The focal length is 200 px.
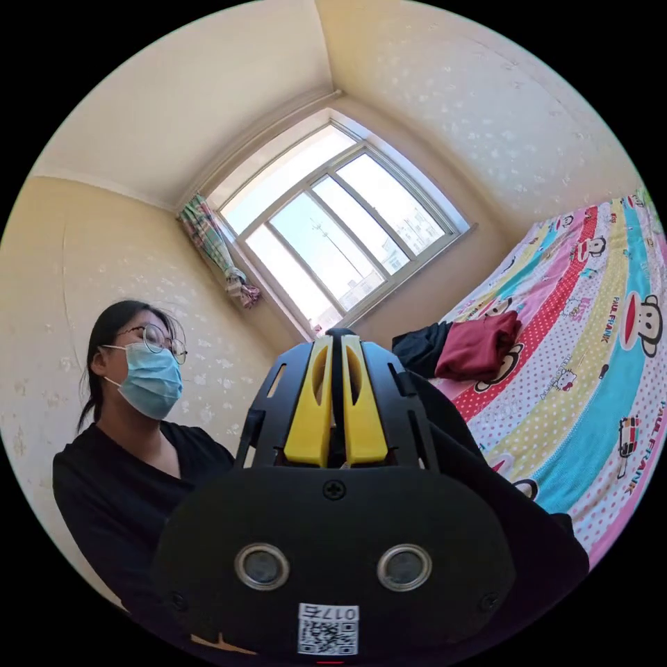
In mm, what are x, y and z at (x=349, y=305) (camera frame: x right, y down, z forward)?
(141, -328, 1830)

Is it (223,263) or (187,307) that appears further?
(223,263)

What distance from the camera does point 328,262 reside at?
1.780m

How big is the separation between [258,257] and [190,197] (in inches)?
47.15

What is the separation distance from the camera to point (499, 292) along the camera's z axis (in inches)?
29.86

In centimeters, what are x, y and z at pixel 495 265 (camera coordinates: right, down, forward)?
(146.6, -68.2, 134.8)

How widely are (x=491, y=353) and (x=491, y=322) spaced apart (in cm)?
18.9

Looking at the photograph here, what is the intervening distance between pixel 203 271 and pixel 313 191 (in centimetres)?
134.6

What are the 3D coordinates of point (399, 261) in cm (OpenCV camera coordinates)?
(62.4, -74.4, 171.5)

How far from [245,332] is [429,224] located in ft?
6.668

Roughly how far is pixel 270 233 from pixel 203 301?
986 mm

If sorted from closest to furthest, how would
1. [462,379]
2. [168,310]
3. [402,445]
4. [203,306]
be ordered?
[402,445] < [462,379] < [168,310] < [203,306]

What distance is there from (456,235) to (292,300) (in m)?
1.695

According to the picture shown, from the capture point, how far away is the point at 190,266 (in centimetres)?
141.3

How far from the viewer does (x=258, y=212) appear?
1777 mm

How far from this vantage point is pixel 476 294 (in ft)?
3.107

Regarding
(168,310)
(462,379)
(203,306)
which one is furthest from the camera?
(203,306)

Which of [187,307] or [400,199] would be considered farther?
[400,199]

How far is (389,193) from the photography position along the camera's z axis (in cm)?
161.2

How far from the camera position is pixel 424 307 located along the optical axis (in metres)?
1.555

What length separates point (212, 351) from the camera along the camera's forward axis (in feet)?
3.712

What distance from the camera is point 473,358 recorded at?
54.7 centimetres

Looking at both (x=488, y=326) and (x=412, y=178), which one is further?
(x=412, y=178)
